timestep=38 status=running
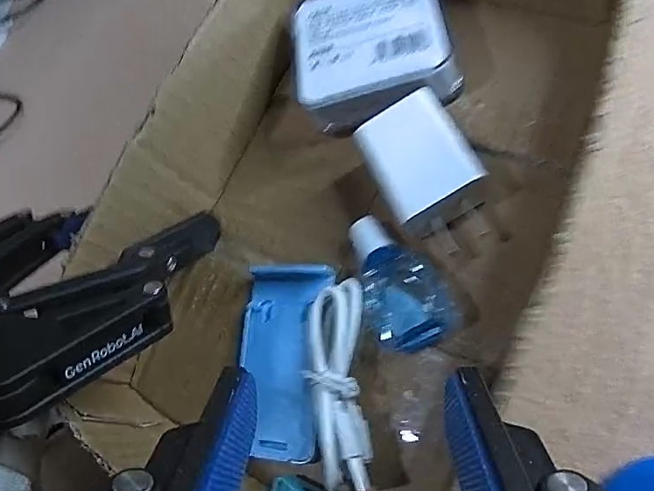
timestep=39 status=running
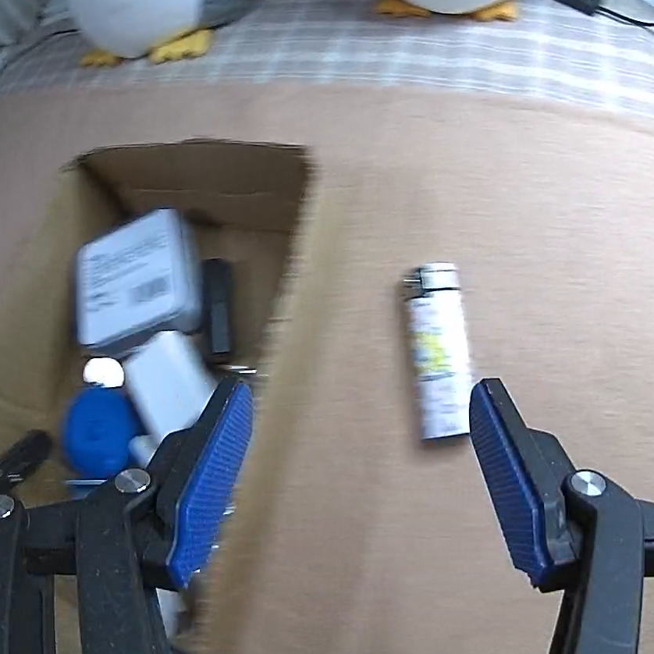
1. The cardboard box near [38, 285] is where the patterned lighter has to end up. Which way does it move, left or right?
left
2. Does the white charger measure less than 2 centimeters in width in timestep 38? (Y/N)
N
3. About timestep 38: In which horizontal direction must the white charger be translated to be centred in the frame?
left
